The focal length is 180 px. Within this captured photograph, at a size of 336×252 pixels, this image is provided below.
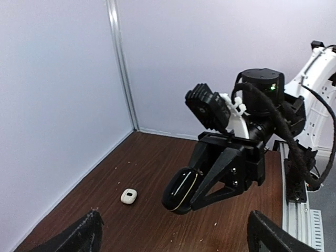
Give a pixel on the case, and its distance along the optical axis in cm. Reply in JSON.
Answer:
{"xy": [179, 189], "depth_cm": 18.0}

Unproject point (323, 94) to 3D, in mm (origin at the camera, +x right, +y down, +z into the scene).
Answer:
(372, -90, 319)

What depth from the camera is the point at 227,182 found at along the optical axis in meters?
0.211

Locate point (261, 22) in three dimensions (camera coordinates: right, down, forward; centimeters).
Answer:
(30.5, -37.4, 47.5)

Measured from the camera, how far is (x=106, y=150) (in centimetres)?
77.6

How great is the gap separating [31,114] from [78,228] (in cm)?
56.1

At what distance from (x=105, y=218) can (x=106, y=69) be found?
1.999 ft

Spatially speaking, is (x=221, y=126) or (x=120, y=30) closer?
(x=221, y=126)

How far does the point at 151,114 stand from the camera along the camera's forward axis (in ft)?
2.904

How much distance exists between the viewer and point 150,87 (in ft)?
2.656

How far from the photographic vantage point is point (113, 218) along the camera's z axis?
1.526ft

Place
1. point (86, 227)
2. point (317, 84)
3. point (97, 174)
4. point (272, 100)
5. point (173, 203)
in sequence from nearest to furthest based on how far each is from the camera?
point (86, 227) → point (173, 203) → point (272, 100) → point (317, 84) → point (97, 174)

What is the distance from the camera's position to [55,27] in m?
0.451

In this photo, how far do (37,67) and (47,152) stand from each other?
294 mm

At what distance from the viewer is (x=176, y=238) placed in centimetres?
39.7

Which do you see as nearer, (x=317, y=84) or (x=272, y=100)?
(x=272, y=100)

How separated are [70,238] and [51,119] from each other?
1.950 feet

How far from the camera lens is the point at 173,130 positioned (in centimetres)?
87.3
